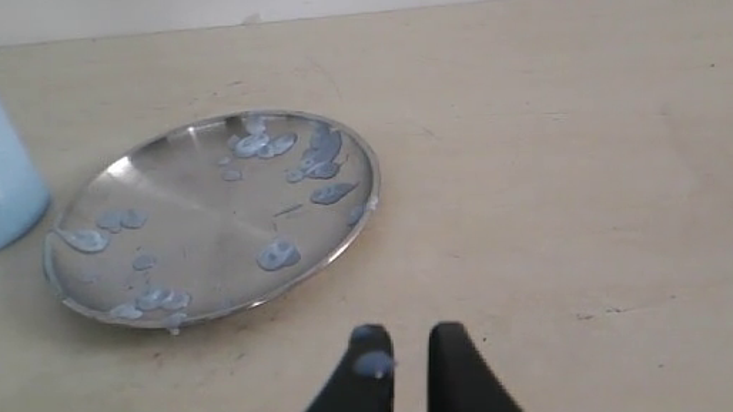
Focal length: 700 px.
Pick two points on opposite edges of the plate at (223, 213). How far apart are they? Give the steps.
True size ≈ 18.7 cm
Edges: (44, 271), (377, 167)
Apparent size = √((377 − 44)² + (271 − 167)²) = 349 px
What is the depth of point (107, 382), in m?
0.328
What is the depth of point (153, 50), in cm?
65.8
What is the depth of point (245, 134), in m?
0.485
